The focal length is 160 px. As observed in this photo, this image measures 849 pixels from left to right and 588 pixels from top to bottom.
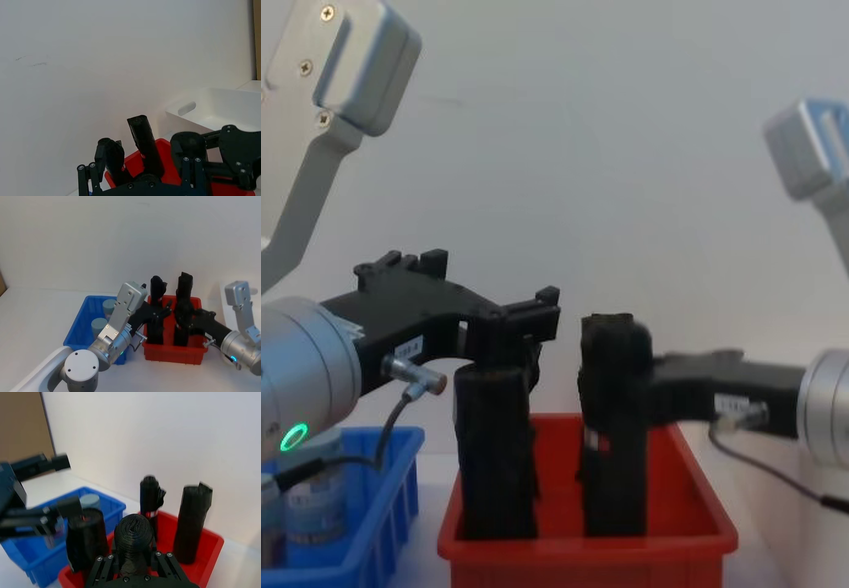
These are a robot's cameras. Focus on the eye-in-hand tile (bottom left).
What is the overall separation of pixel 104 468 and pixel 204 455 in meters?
0.355

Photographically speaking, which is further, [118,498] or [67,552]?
[118,498]

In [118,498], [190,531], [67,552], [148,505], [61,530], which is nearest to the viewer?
[67,552]

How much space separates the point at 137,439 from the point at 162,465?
0.337 feet

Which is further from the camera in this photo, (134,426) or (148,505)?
(134,426)

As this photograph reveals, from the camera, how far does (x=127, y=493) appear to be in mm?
572

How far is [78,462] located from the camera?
2.290 ft

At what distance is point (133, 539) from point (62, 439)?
0.706 metres

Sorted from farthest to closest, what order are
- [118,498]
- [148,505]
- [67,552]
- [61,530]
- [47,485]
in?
[47,485], [118,498], [61,530], [148,505], [67,552]

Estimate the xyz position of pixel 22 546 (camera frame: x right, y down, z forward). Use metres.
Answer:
(-0.253, 0.133, 0.374)

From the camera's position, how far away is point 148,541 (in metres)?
0.137

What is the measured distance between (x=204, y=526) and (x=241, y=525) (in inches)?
3.39

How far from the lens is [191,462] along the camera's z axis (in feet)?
1.238

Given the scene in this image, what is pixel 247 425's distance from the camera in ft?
0.938

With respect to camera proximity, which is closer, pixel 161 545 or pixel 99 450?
pixel 161 545

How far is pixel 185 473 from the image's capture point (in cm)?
39.9

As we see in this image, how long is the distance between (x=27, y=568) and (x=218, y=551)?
12.24 inches

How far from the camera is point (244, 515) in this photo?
1.138 ft

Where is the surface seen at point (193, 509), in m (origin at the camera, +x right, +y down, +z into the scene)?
(0.106, 0.033, 0.266)

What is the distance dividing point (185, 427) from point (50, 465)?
298mm

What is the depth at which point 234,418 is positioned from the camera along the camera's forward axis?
0.294m

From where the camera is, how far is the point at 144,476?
48.8 cm

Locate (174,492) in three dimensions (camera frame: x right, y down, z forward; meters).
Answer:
(0.122, 0.007, 0.443)
